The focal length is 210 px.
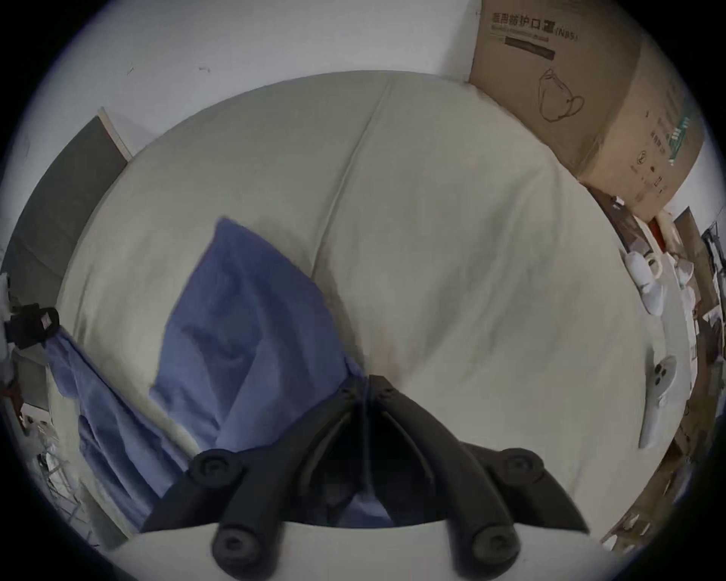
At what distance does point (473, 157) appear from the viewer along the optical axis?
0.204 m

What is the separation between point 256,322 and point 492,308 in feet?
0.533

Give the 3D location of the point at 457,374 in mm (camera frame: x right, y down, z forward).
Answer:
(59, 52, 119)

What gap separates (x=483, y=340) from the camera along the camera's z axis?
0.414 ft

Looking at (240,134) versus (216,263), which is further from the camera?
(240,134)

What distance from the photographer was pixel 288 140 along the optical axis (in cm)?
22.9

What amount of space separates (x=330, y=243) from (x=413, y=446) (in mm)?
139

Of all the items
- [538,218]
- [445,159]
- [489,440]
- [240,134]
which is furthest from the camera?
[240,134]

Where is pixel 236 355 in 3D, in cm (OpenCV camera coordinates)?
(-8.6, 4.4, 12.6)

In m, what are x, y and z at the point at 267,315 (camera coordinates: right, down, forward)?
(-0.060, 0.015, 0.126)

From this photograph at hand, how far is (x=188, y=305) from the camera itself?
5.15 inches

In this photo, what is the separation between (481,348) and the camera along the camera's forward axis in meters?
0.124

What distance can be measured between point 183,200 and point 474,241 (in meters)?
0.339

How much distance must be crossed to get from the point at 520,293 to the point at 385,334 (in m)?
0.111

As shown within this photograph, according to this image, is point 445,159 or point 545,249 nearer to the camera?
point 545,249

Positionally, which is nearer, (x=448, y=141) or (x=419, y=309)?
(x=419, y=309)

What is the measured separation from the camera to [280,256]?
0.137 meters

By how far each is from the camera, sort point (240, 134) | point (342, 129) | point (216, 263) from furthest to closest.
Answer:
point (240, 134) → point (342, 129) → point (216, 263)

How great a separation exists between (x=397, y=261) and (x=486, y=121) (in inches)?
14.25

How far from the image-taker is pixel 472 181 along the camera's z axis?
0.184m

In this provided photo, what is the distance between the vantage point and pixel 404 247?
15.4 cm

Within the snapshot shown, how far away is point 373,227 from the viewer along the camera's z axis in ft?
0.531

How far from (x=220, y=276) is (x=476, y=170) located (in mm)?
269
